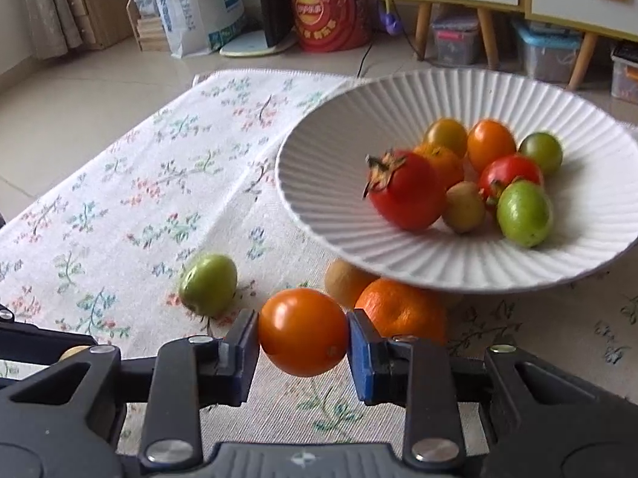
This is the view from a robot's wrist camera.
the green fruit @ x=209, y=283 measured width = 2.7 cm
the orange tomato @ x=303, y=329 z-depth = 13.0 cm
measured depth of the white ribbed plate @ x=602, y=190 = 19.8 cm
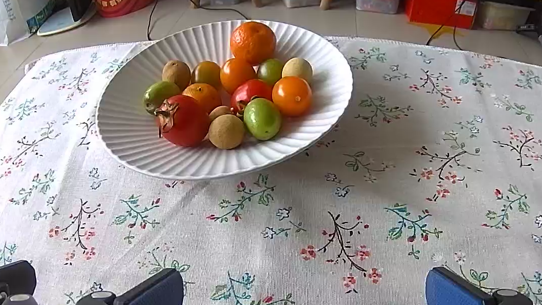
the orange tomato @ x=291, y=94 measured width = 2.9 cm
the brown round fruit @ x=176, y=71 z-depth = 29.6 cm
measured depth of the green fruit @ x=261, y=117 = 25.4 cm
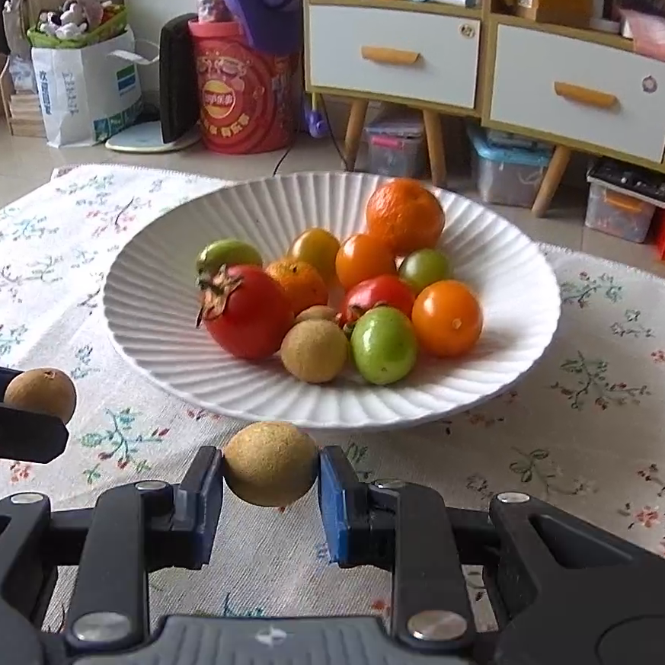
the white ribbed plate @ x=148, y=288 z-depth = 26.0 cm
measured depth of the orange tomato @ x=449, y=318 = 21.0 cm
